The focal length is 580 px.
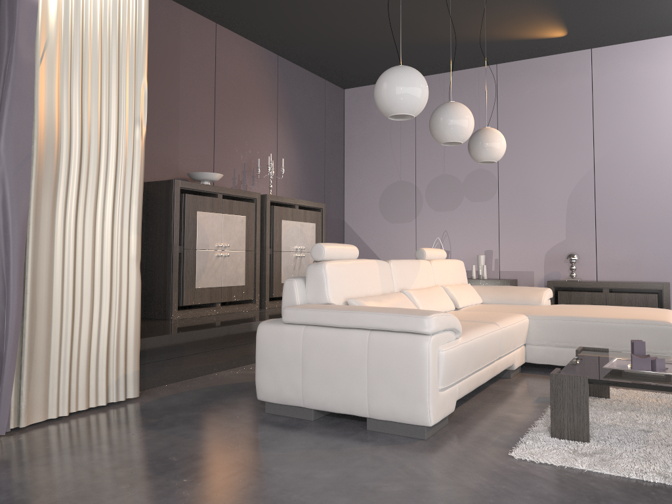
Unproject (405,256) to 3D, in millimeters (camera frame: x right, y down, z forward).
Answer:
(845, 403, 7095)

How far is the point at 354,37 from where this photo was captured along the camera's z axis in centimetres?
586

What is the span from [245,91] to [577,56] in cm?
355

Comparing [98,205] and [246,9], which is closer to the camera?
[98,205]

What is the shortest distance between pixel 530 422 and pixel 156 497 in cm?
174

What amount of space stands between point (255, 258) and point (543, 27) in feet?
11.5

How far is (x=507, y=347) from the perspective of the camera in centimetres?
351

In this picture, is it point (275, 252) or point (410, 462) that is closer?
point (410, 462)

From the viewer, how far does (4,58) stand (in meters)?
2.51

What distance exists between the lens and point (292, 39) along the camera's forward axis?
233 inches

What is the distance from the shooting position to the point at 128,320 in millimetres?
3141

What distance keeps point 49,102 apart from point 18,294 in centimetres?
93

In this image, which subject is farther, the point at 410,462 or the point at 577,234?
the point at 577,234

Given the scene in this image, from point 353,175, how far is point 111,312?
4.81 metres

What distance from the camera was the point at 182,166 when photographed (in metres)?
5.09

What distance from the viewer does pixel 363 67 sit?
22.3 ft

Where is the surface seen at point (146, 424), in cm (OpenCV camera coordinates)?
(-88, 93, 269)

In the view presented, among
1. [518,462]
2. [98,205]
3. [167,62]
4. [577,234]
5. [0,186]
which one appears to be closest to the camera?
[518,462]

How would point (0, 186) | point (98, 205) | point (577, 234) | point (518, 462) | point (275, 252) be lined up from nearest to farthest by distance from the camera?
1. point (518, 462)
2. point (0, 186)
3. point (98, 205)
4. point (275, 252)
5. point (577, 234)

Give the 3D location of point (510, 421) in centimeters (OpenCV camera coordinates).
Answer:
(83, 94, 275)

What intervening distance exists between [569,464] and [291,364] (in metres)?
1.27

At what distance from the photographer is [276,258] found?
5.56m

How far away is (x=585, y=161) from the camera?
6.12m
